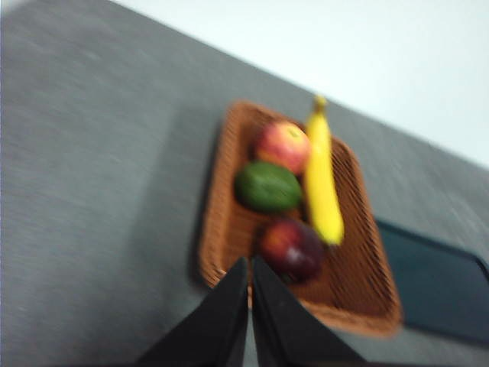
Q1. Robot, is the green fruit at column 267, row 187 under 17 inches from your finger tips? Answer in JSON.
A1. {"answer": true}

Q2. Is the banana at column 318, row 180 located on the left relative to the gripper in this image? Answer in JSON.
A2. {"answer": false}

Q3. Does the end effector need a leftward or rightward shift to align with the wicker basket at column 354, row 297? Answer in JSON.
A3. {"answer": "right"}

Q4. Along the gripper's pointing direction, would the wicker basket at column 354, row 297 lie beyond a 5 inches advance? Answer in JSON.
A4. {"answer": true}

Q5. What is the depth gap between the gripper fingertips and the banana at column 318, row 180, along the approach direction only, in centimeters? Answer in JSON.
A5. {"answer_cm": 30.1}

